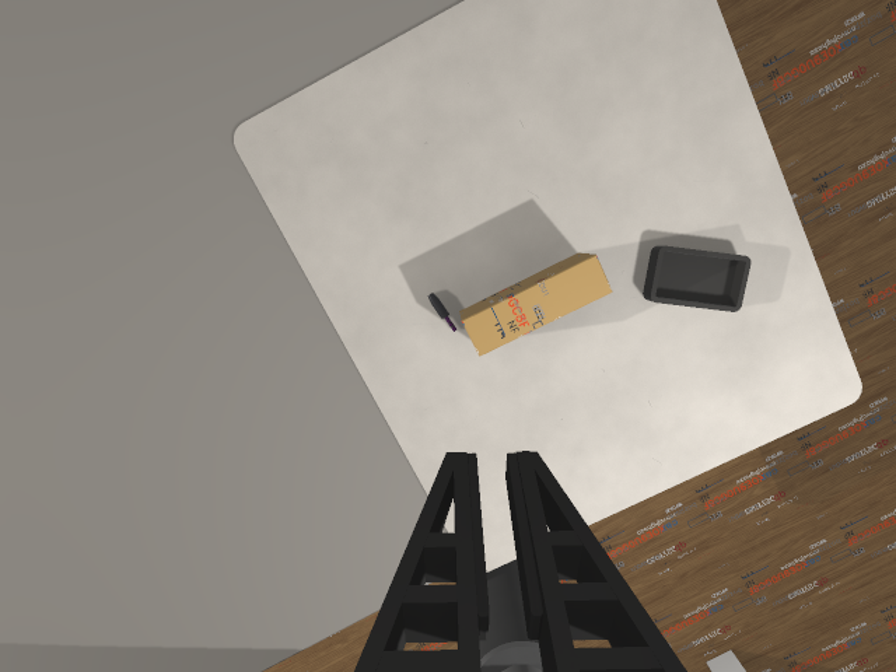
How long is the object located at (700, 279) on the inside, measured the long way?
6 centimeters
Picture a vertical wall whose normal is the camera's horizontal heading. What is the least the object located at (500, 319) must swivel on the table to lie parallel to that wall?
26 deg
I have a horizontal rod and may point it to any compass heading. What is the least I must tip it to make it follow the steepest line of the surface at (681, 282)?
0 deg
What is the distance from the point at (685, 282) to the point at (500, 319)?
16 centimeters
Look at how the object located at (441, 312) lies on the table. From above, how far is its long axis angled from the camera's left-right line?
55 deg
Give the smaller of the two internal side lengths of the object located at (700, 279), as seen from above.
4 centimeters
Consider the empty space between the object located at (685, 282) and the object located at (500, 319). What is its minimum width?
4 centimeters
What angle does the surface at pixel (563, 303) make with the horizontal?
0 deg
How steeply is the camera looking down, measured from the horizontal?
80 deg
